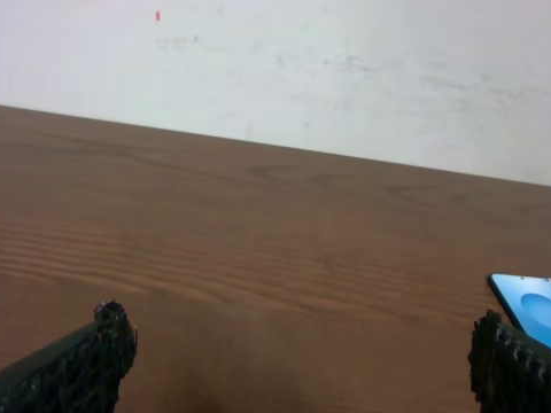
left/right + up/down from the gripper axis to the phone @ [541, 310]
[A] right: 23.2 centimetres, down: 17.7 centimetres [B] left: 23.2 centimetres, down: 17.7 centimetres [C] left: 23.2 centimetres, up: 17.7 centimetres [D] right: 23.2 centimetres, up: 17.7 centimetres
A
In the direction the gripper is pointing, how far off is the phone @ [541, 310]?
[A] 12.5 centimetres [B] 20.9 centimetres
B
